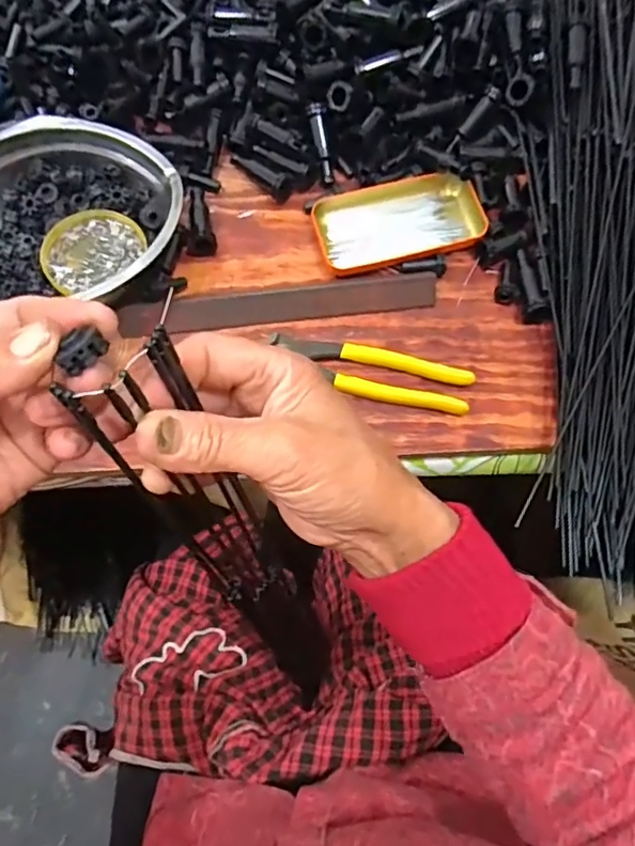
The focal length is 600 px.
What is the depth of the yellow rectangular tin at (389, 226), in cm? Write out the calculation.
Opposite edges: (317, 242), (480, 202)
True size across the line of sight ~ 14.9 cm
Size in the image = sqrt((480 - 317)**2 + (242 - 202)**2) = 168 px
Distance from the camera = focal length * true size / size in the image = 600 * 14.9 / 168 = 53.2 cm
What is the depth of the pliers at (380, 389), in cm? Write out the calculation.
Opposite edges: (269, 341), (469, 386)
True size across the line of sight ~ 16.5 cm
Size in the image = sqrt((469 - 269)**2 + (386 - 341)**2) = 205 px
Distance from the camera = focal length * true size / size in the image = 600 * 16.5 / 205 = 48.3 cm
